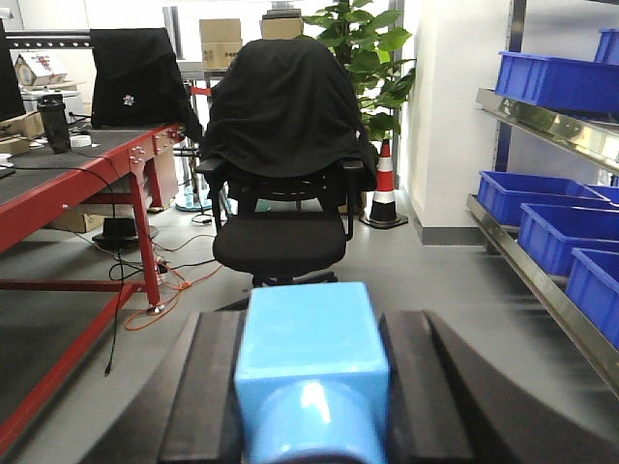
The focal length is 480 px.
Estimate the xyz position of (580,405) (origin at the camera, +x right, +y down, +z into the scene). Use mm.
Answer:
(795, 557, 1557)

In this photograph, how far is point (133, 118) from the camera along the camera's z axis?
2271 mm

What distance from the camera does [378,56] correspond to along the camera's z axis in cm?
263.7

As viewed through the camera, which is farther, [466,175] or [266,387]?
[466,175]

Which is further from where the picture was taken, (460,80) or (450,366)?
(460,80)

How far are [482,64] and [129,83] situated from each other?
151.7 cm

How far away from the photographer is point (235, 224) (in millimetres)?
1922

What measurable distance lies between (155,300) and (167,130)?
2.388ft

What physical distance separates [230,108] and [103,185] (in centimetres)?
55.1

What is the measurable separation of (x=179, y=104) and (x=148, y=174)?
34.5 cm

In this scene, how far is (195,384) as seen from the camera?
85 mm

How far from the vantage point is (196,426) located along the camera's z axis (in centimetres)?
7.6

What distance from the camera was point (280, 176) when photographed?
1.907 m

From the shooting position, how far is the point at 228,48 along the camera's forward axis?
2.780m

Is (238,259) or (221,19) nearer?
(238,259)

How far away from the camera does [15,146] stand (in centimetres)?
185.5

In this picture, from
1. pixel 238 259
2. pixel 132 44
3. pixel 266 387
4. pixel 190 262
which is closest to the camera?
pixel 266 387

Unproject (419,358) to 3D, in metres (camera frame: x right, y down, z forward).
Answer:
(0.019, 0.025, 0.090)

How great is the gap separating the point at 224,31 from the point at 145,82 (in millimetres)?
773

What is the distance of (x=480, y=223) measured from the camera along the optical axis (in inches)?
88.08

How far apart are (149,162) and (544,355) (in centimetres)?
165.3

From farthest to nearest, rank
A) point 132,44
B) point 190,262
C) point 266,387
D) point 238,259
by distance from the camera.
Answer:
point 190,262
point 132,44
point 238,259
point 266,387

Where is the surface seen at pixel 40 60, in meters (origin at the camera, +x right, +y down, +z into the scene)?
(-1.429, -0.827, 2.786)
